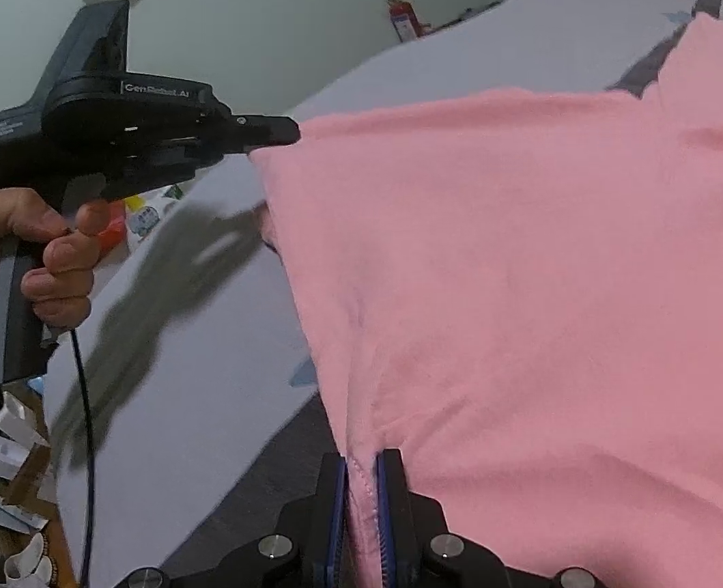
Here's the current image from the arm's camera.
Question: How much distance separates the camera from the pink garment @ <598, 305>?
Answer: 13.0 cm

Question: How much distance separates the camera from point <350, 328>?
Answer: 16.3 cm

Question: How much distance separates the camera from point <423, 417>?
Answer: 12.8 cm

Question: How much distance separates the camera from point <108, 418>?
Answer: 21.7 cm

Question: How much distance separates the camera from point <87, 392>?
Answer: 24.7 cm

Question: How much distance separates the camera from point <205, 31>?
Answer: 131.0 cm

